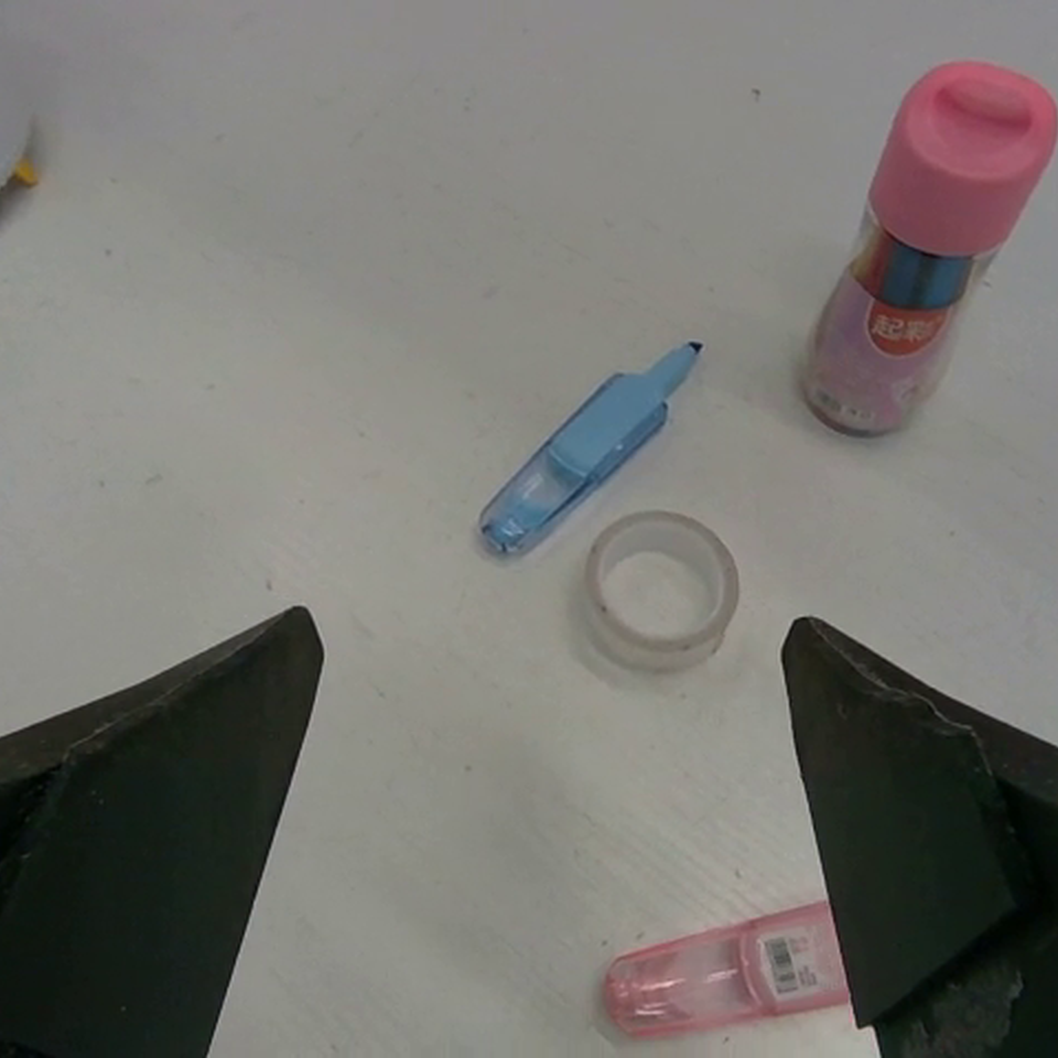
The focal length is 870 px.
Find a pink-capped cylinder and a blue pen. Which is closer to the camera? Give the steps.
Pink-capped cylinder: at (968, 153), depth ≈ 22.1 cm
Blue pen: at (624, 408), depth ≈ 31.7 cm
Comparison: 22.1 < 31.7
Closer to the camera: pink-capped cylinder
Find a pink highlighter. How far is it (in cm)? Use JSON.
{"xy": [763, 968], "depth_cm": 23.2}
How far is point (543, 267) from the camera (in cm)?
36.8
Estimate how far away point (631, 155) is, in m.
0.400
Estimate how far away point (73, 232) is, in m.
0.381
